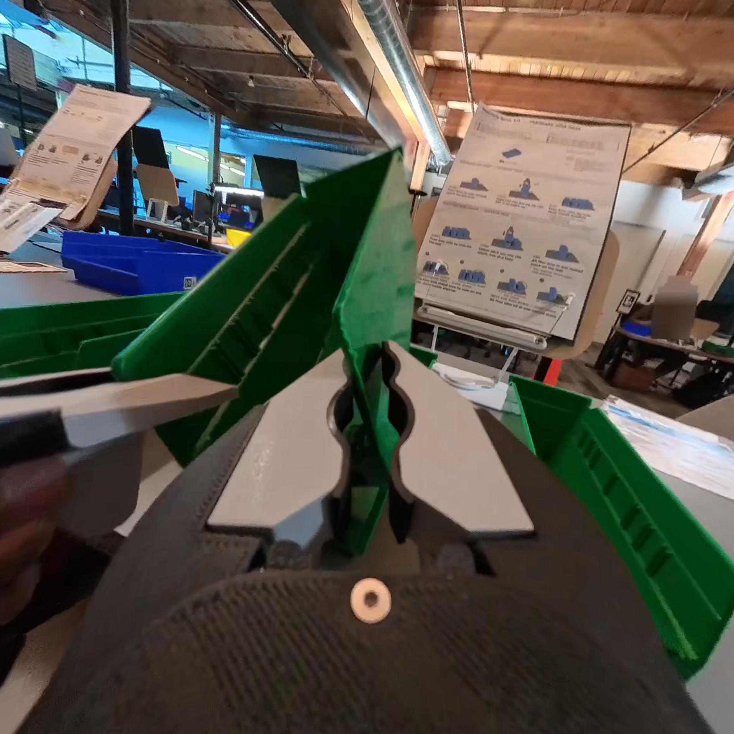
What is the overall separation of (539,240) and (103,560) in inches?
26.51

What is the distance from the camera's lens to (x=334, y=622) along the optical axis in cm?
4.7

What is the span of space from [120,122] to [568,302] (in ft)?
4.205

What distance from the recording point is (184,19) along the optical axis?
4610 mm

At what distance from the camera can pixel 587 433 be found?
1.265 feet

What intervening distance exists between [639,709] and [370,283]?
13.7 centimetres

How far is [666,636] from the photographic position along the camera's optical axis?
189 mm

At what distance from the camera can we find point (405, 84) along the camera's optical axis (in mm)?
3779

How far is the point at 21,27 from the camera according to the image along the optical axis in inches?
176.71

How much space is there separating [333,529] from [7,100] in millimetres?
7159

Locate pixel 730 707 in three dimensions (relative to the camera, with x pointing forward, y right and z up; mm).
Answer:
(206, 233, -219)

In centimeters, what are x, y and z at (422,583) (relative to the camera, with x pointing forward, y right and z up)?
(5.2, 0.9, -3.4)

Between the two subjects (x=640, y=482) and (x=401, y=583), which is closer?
(x=401, y=583)

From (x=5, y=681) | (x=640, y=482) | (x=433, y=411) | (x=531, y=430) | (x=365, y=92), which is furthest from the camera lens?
(x=365, y=92)

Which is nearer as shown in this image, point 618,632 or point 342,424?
point 618,632

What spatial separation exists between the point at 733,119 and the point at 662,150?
1.038 meters

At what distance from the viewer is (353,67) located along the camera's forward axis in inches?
147.53

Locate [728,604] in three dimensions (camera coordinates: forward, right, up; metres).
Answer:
(0.174, 0.195, -0.129)

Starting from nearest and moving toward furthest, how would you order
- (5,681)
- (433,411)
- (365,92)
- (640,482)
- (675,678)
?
(675,678) → (433,411) → (5,681) → (640,482) → (365,92)

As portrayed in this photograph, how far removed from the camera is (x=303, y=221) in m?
0.308

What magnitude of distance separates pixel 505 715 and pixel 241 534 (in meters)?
0.048

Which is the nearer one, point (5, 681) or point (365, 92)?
point (5, 681)

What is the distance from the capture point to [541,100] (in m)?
4.509
